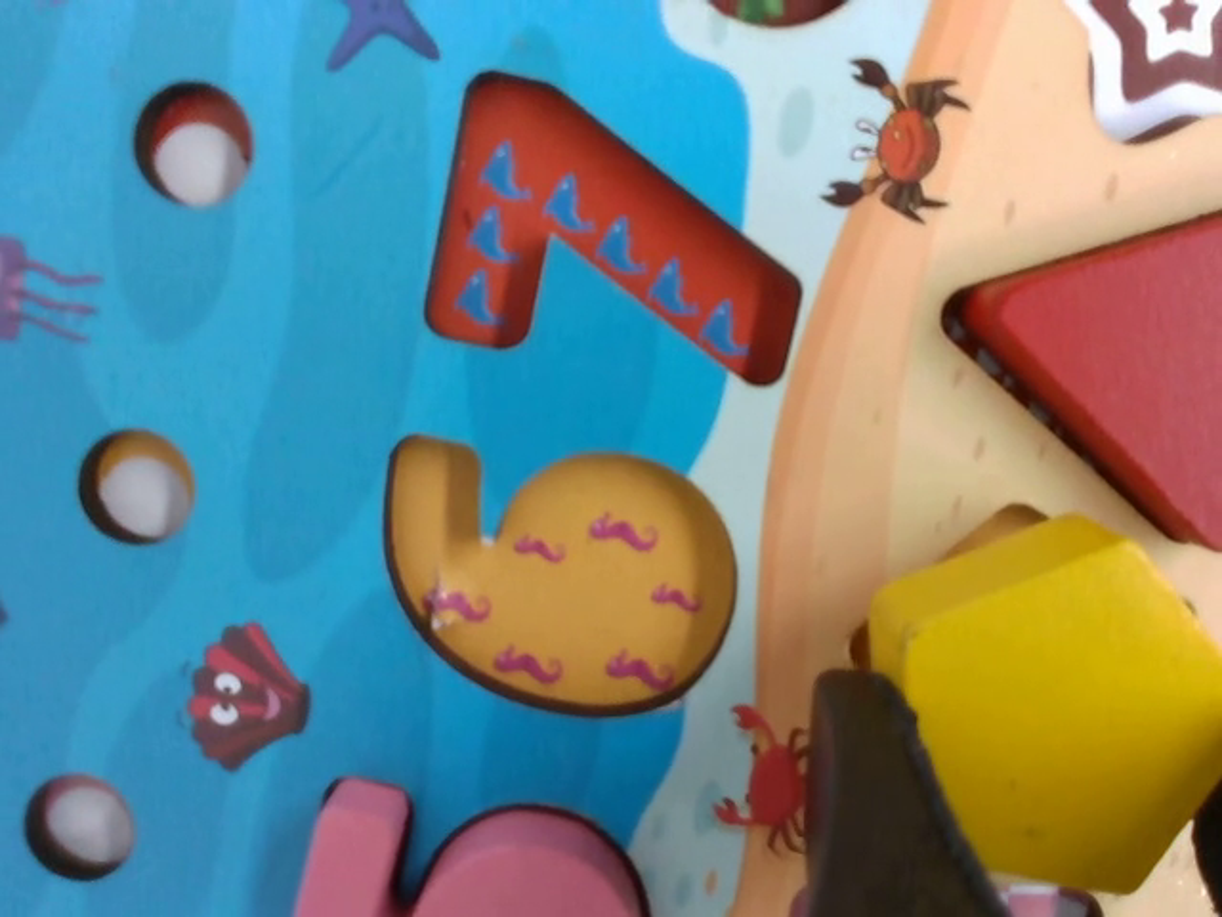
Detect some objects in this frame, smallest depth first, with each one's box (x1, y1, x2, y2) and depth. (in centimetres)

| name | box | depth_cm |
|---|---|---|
| red wooden block | [960, 216, 1222, 550] | 12.3 |
| pink number block | [294, 779, 645, 917] | 13.0 |

